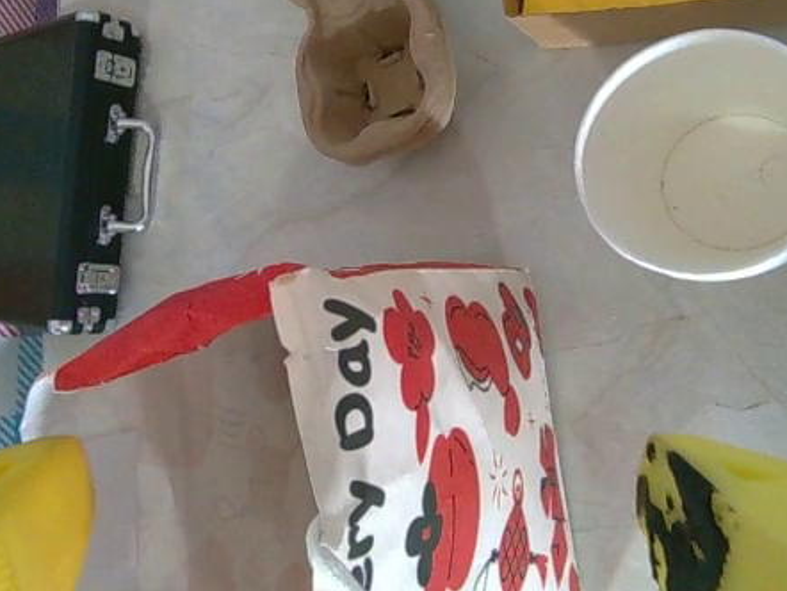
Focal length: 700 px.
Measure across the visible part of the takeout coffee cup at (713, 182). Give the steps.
Real span ≈ 8.7 cm
Endpoints: (713, 31), (713, 280)
Apparent span = 280 − 31 = 249 px
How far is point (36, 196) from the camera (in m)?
0.651
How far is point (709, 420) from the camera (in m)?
0.360
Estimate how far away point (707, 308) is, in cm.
36.6
